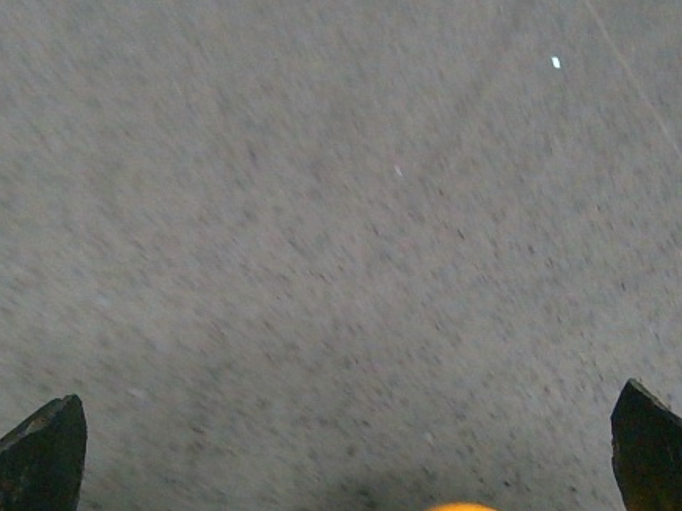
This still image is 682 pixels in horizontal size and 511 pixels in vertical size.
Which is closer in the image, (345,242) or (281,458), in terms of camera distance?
(281,458)

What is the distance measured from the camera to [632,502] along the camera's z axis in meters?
0.10

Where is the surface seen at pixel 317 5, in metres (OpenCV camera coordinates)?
(-0.013, -0.133, 0.338)

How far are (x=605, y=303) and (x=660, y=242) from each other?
5.3 cm

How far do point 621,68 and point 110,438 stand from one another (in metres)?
0.34

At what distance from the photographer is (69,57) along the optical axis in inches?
10.67

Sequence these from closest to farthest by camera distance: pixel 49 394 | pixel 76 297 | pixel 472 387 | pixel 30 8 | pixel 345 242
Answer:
pixel 49 394
pixel 76 297
pixel 472 387
pixel 345 242
pixel 30 8

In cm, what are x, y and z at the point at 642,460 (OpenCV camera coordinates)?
(4.4, 3.0, 9.5)

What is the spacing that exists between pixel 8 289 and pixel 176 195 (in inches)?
2.84

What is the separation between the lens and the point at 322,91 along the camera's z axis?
0.30 meters

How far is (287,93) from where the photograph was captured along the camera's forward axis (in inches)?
11.53

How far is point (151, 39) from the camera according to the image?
0.954ft

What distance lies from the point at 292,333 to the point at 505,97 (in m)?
0.18

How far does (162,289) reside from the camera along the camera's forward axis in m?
0.22

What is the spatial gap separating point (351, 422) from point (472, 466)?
43mm

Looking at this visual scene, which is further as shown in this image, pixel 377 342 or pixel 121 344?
pixel 377 342

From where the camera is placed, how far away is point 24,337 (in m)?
0.20

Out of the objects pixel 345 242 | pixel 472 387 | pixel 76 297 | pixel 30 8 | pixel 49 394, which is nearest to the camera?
pixel 49 394

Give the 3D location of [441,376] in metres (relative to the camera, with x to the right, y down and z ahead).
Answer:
(0.036, 0.044, 0.228)

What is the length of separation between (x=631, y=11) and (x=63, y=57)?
1.116 ft

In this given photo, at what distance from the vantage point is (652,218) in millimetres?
305

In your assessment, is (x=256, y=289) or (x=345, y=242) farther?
(x=345, y=242)

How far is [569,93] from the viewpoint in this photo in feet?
1.14
